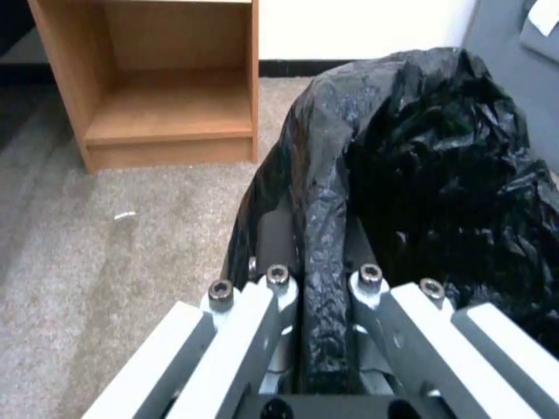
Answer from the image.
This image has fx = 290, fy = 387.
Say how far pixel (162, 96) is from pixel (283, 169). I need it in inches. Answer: 28.0
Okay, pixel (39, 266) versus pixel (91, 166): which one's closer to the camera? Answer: pixel (39, 266)
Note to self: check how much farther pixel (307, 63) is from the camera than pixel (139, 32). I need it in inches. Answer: 8.8
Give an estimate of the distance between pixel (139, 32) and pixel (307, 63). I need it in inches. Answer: 21.5
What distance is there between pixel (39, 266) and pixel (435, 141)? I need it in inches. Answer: 24.4
